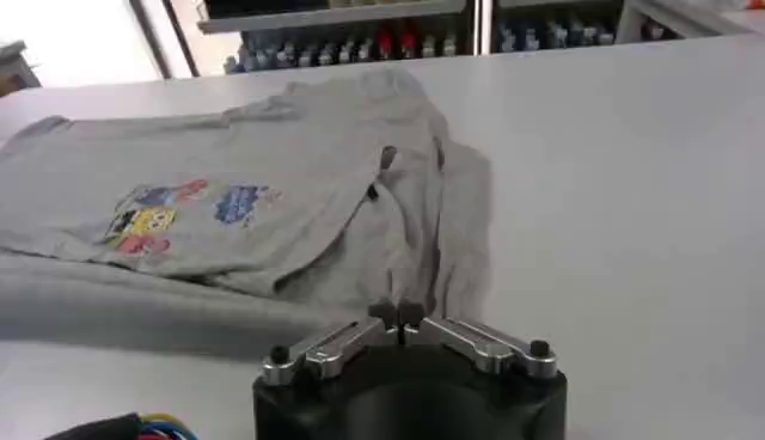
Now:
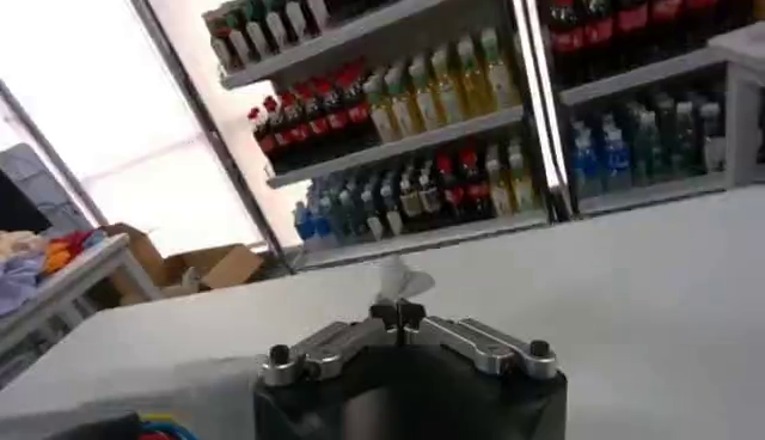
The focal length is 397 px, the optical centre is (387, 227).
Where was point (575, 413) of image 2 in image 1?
[489, 128]
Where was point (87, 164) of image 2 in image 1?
out of view
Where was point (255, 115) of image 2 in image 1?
out of view
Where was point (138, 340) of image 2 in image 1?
[99, 107]
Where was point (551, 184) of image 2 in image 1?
hidden
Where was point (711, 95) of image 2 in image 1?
[609, 28]
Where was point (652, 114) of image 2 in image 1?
[565, 32]
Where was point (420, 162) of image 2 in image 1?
[360, 38]
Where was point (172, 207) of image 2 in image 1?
[60, 46]
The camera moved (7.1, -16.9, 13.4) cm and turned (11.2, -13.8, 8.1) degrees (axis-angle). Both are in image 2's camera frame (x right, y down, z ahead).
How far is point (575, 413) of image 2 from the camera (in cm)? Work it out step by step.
Same point in image 1: (489, 128)
Lens distortion: small
Without the rotation = (489, 128) rotated by (-11.2, 13.8, -8.1) degrees = (583, 181)
Parallax in y = 181 − 413 = -232 px
Pixels from centre = 181 − 227 = -46 px
Depth = (focal length × move down − pixels from centre × move ahead) / parallax = (397 × (-16.9) − (-46) × 13.4) / (-232) = (-6709.3 − (-616.4)) / (-232) = -6092.9 / (-232) = 26.3 cm
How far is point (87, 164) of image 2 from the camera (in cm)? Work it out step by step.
Same point in image 1: out of view, so can't triangulate
Depth by eye ≈ 247.5 cm
